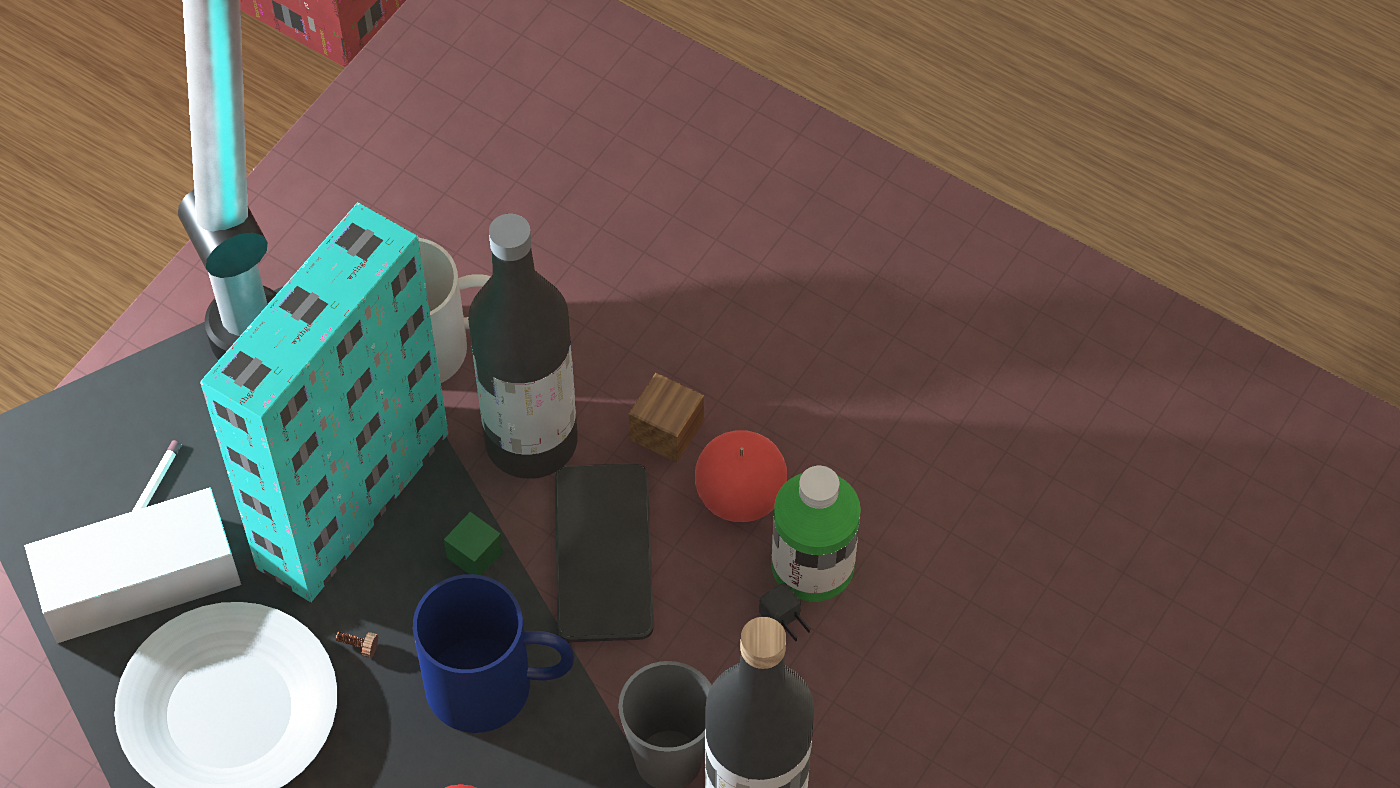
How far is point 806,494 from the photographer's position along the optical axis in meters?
2.060

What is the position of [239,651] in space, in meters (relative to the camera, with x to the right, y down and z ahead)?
(-0.358, 0.200, 2.134)

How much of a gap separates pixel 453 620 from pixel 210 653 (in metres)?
0.195

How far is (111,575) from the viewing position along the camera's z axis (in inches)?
83.20

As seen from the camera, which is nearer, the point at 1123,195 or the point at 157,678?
the point at 157,678

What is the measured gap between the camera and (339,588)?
2168mm

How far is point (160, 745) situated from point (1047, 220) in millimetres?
1603

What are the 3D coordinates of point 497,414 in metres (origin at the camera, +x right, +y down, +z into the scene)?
(-0.158, 0.016, 2.142)

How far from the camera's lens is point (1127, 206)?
338.0 centimetres

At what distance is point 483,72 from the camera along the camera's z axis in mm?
2429

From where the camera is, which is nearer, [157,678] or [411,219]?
[157,678]

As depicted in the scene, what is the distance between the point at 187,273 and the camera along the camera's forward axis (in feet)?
7.611

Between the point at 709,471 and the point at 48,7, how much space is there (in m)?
1.713

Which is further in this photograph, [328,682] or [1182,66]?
[1182,66]

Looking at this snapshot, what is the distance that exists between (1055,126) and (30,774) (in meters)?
1.771

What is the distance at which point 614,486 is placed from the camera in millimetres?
2206

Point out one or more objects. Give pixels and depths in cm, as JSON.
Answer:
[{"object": "cube", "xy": [473, 545], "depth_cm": 215.2}, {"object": "mug", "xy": [474, 639], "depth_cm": 214.1}]

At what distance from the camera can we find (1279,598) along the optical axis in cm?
216.5
